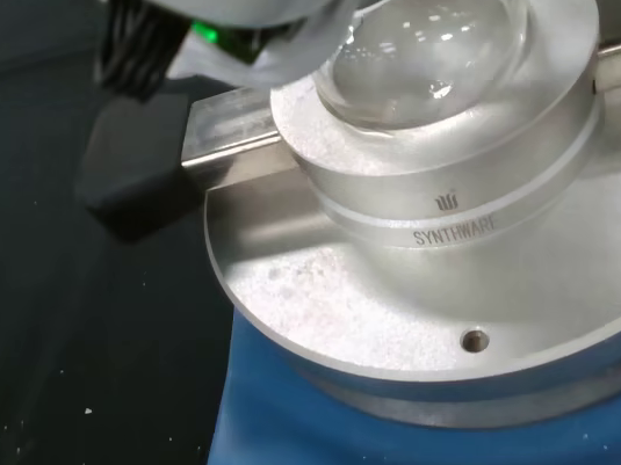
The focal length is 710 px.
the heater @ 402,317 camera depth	16 cm
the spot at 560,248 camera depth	16 cm
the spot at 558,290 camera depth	15 cm
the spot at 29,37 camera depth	53 cm
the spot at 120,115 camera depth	21 cm
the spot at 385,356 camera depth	16 cm
